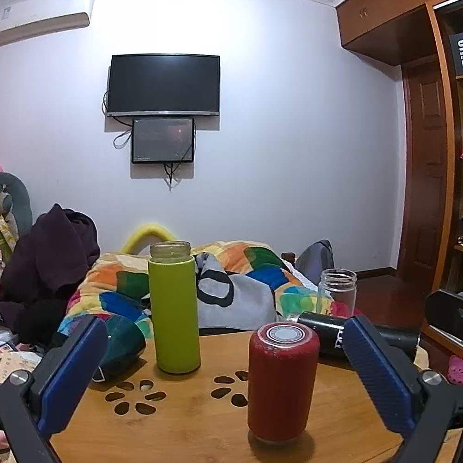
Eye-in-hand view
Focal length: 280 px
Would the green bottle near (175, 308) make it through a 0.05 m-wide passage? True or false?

false

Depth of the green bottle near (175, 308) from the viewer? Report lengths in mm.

346

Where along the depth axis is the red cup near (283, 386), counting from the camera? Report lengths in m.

0.201

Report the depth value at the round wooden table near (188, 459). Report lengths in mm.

208

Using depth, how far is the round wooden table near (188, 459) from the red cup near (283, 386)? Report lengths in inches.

4.9

